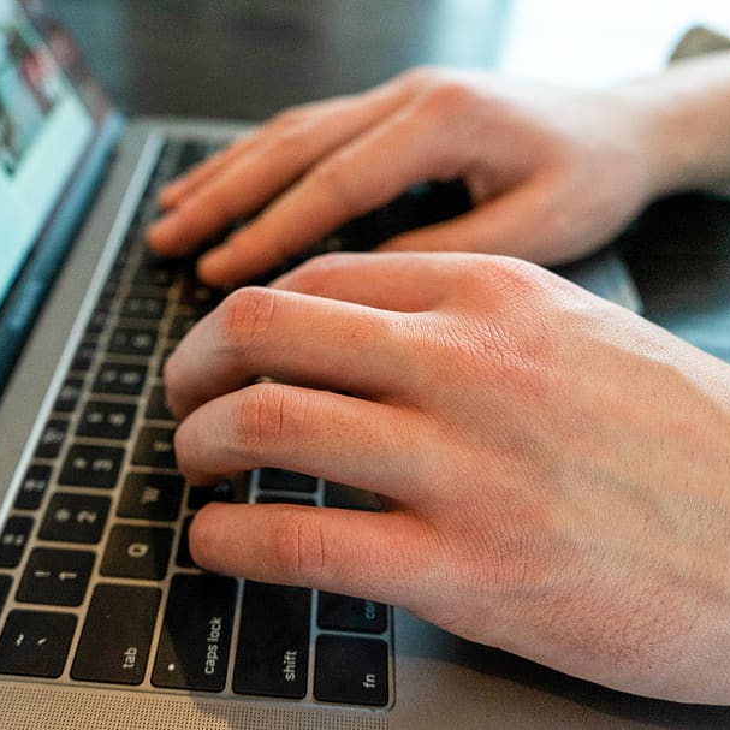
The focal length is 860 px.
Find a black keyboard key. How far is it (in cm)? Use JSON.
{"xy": [273, 641], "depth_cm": 20.2}
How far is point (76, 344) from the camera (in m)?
0.27
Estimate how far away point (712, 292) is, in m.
0.28
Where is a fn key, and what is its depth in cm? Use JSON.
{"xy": [351, 670], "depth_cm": 19.9}
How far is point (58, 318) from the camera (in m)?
0.28
